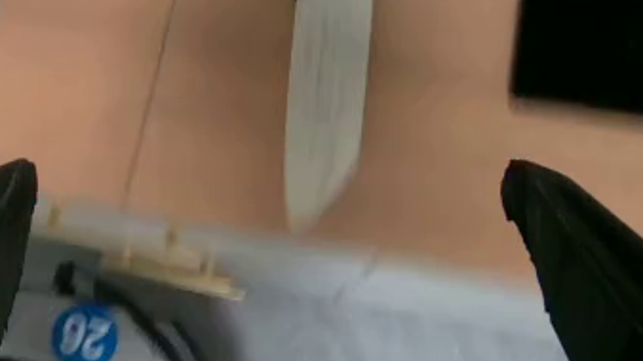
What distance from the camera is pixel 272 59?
1.223ft

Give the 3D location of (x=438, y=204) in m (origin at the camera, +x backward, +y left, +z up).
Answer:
(-0.358, -0.063, -0.013)

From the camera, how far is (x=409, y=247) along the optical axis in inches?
13.94

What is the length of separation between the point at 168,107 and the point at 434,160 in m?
0.157

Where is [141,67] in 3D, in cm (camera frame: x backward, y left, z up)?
(-36.5, 10.9, 6.9)

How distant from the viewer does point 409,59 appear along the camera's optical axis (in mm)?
379

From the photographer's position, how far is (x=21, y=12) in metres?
0.369

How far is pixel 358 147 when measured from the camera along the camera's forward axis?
1.189ft

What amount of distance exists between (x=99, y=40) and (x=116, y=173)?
0.087m

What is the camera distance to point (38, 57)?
361 millimetres

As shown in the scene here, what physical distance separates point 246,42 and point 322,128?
7.4 cm

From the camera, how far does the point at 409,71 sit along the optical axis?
14.87 inches

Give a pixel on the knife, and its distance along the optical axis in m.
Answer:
(330,59), 0.364 m

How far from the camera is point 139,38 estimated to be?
370 mm

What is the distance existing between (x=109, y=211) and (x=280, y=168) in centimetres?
10.1
